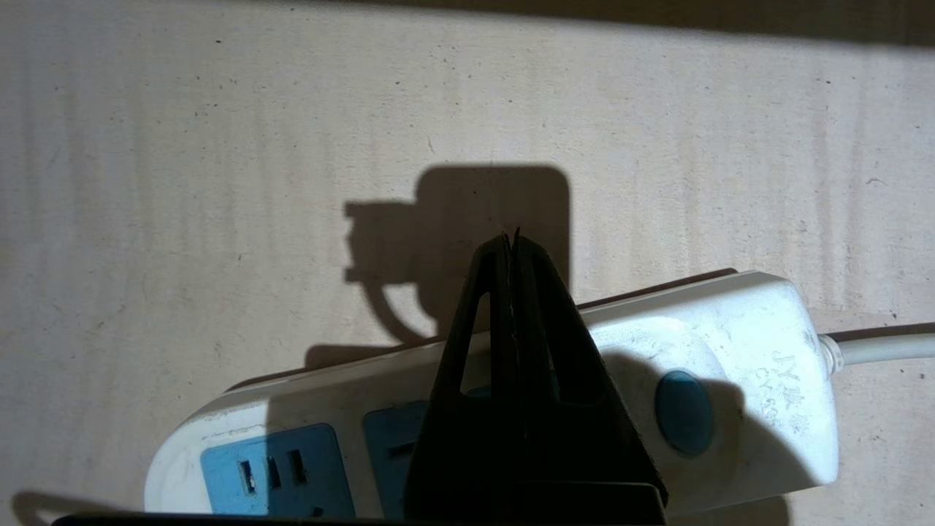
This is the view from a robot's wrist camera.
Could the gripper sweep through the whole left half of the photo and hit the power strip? no
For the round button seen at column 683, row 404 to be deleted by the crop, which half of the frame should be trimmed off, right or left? right
